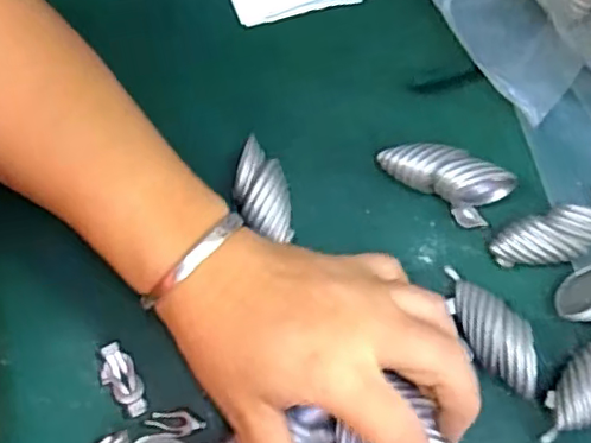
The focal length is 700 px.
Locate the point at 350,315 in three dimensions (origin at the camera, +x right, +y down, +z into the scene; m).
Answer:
(0.021, 0.037, 0.284)

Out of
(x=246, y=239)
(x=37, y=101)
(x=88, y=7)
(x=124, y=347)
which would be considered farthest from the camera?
(x=88, y=7)

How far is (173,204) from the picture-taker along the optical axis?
288 mm

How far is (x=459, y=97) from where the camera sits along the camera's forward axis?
0.389 m

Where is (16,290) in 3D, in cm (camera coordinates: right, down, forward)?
(-13.7, 3.4, 33.8)

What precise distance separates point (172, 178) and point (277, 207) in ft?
0.228

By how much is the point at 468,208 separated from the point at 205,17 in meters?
0.184

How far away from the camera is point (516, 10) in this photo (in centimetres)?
39.6

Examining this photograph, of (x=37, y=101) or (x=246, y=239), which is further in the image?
(x=246, y=239)

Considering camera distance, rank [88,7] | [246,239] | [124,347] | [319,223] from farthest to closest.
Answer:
[88,7] → [319,223] → [124,347] → [246,239]

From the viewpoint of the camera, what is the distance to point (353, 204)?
1.227 ft

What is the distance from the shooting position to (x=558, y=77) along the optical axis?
0.396 meters

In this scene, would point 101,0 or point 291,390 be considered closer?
point 291,390

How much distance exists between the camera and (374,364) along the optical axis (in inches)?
11.03

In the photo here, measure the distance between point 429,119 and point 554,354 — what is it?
13.4 cm

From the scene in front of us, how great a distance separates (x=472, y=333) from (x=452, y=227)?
5.7 cm

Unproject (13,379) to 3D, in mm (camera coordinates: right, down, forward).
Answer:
(-134, 74, 330)

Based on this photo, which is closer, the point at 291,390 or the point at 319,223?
the point at 291,390

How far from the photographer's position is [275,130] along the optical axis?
38.5cm

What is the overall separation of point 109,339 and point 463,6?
25.7cm

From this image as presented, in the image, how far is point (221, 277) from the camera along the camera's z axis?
0.287 metres

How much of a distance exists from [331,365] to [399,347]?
29 mm

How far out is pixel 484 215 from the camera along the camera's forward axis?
373mm
